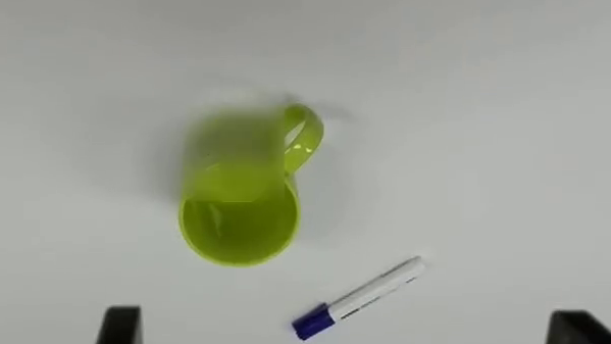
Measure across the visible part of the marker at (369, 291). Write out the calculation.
True size: about 13.0 cm
Endpoints: (296, 331), (425, 262)
Apparent size = sqrt((425 - 296)^2 + (331 - 262)^2) = 146 px
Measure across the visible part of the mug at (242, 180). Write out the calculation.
True size: about 12.7 cm
Endpoints: (220, 264), (263, 108)
Apparent size = sqrt((263 - 220)^2 + (264 - 108)^2) = 162 px
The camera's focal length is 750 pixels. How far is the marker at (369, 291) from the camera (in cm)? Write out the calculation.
Distance = focal length * true size / apparent size = 750 * 13.0 / 146 = 66.8 cm
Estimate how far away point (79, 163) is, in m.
0.616
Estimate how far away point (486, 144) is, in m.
0.593
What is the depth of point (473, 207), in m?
0.625
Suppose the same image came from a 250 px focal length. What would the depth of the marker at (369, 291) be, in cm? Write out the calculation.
Distance = focal length * true size / apparent size = 250 * 13.0 / 146 = 22.3 cm
